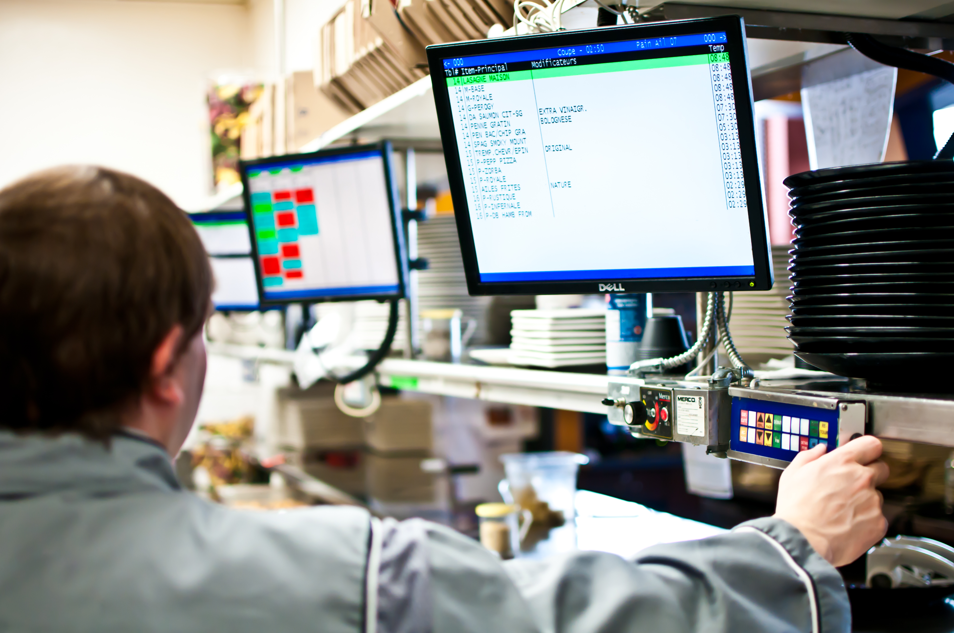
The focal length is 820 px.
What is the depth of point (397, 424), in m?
2.84
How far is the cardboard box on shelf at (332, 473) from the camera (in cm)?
328.5
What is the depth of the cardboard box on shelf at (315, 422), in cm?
335.2
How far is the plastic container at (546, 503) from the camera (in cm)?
228.7
